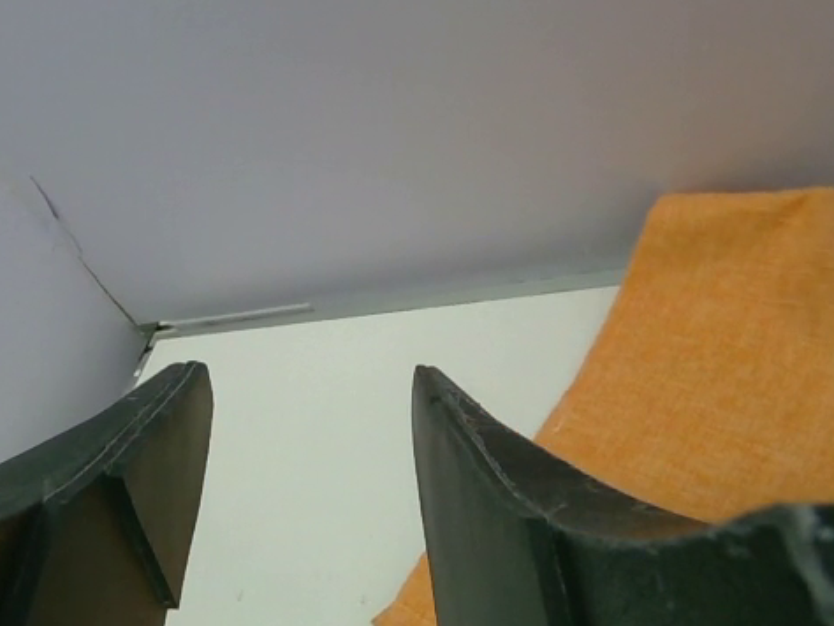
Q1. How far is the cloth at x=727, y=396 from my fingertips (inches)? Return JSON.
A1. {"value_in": 13.6}

